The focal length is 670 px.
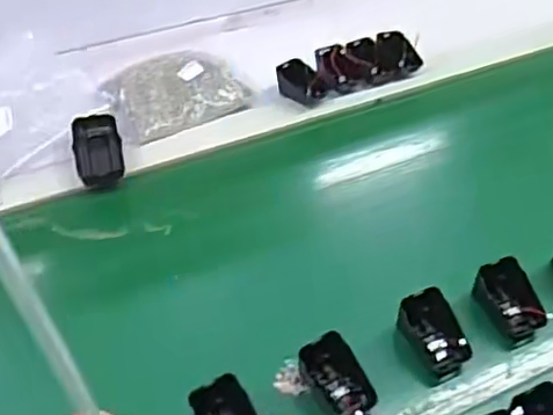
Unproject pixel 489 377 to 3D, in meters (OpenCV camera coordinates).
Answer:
(0.184, 0.147, 0.583)

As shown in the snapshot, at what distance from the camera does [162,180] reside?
0.721m

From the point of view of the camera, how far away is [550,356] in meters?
0.608

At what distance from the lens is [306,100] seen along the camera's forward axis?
83.8 cm

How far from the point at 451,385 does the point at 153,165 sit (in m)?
0.383

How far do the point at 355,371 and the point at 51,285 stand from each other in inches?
12.97

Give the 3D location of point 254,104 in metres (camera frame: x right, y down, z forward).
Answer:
(-0.027, -0.127, 0.826)

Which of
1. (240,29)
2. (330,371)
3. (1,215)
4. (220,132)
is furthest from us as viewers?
(240,29)

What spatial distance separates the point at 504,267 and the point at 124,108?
0.466 m

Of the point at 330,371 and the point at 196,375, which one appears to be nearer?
the point at 330,371

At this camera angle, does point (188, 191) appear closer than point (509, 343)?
No

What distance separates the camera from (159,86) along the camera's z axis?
816 millimetres

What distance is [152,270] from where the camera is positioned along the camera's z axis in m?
0.710

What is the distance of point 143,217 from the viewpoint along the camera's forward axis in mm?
711

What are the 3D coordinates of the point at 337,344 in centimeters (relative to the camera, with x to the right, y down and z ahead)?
(5.1, 11.5, 55.8)

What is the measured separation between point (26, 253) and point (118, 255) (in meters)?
0.093

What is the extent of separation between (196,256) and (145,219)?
0.068 m

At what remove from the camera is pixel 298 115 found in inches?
32.26

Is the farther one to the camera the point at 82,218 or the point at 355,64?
the point at 355,64

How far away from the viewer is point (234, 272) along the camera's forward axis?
0.724 m

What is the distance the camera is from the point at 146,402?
0.698 m

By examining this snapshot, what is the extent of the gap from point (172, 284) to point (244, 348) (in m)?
0.103

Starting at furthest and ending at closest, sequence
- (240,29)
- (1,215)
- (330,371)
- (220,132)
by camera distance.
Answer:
(240,29) > (220,132) > (1,215) > (330,371)
